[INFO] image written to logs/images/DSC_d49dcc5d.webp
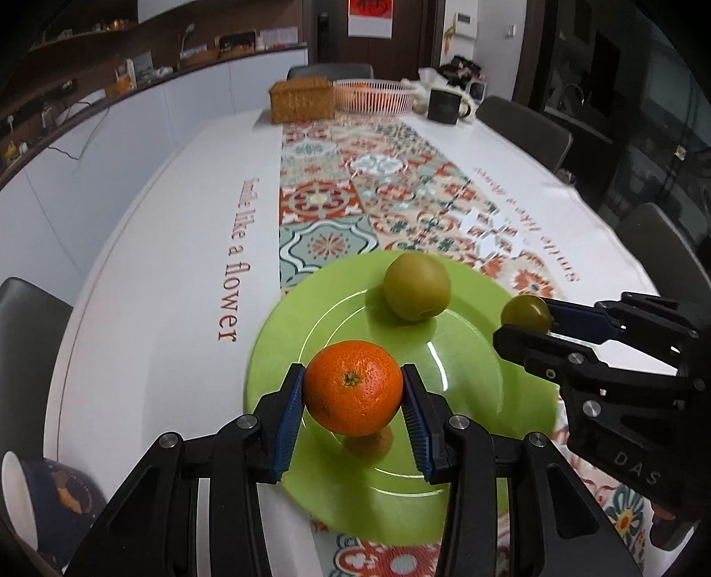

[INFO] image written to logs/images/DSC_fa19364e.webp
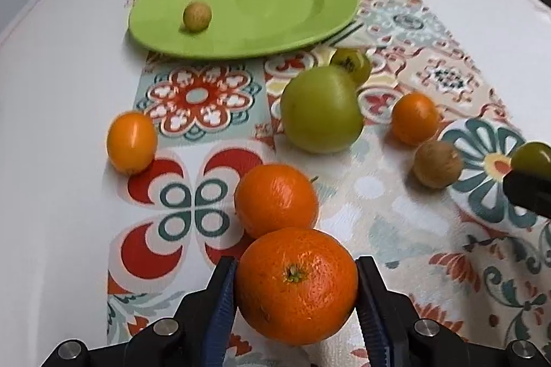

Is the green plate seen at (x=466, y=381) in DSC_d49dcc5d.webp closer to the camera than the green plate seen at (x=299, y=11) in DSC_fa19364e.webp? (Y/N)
Y
